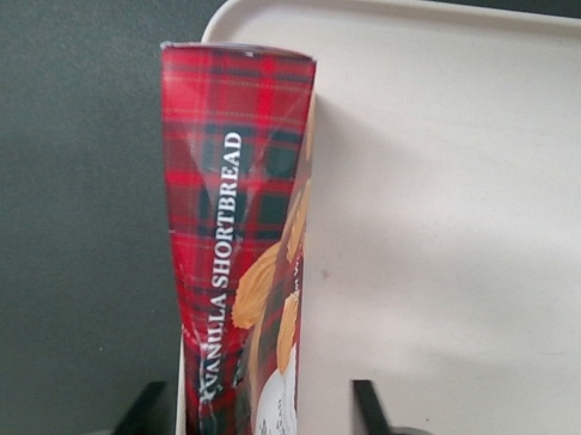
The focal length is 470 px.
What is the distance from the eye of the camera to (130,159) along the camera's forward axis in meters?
0.23

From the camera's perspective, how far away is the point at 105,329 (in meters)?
0.24

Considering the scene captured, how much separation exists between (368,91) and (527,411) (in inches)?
7.47

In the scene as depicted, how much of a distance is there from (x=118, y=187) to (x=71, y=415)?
0.425ft

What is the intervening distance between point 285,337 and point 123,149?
5.02 inches

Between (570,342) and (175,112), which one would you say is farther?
(570,342)

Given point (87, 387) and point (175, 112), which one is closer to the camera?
point (175, 112)

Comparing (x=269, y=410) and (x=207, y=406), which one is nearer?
(x=207, y=406)

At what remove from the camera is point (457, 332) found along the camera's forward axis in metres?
0.24

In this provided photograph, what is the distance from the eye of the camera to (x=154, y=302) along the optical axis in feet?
0.78

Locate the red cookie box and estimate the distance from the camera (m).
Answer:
(233, 279), 0.121 m

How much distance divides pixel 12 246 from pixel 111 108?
0.287ft

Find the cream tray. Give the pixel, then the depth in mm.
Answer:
[478, 194], 228 mm

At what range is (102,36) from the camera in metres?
0.22

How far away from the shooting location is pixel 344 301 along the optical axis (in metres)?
0.23

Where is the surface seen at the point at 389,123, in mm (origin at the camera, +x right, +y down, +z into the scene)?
(47, -44, 223)

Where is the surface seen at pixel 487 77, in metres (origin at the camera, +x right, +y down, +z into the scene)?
(0.092, -0.065, 0.221)

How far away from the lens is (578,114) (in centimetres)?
22.3

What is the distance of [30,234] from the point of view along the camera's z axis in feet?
0.76
